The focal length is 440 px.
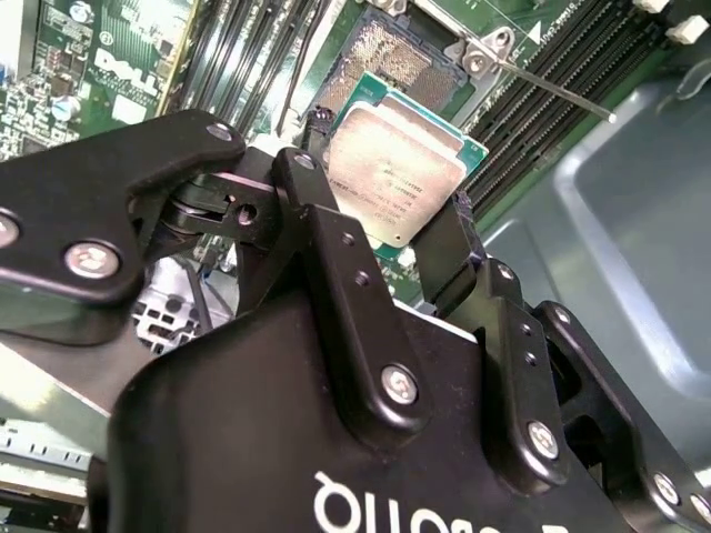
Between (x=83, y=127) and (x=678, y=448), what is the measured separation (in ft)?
0.86

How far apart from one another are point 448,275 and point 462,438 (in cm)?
7.0

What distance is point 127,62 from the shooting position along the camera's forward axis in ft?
0.61

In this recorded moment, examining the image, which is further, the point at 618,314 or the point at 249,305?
the point at 618,314

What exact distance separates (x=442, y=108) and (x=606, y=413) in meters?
0.14

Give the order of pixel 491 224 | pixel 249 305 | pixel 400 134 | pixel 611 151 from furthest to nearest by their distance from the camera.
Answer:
pixel 491 224 → pixel 611 151 → pixel 400 134 → pixel 249 305

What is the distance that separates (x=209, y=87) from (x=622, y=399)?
0.616 feet

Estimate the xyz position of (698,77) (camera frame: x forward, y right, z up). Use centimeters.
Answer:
(16.7, 13.2, 7.2)

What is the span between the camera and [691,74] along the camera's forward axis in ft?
0.56

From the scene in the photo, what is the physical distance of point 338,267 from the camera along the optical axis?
8.2 cm

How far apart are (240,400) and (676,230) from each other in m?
0.16

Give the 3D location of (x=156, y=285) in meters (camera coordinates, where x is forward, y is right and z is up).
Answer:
(0.296, -0.133, -0.014)

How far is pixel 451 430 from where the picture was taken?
0.07m

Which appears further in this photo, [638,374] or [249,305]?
[638,374]

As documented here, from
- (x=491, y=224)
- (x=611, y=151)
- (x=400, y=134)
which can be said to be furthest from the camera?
(x=491, y=224)

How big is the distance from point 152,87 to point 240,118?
40 millimetres

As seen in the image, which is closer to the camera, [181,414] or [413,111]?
[181,414]

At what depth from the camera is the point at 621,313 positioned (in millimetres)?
156

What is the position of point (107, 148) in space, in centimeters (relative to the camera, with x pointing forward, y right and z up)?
(8.1, -4.6, 2.2)

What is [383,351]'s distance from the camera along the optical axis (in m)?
0.07

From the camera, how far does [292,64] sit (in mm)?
185

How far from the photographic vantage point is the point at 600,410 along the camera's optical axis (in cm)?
10.4

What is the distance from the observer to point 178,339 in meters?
0.30
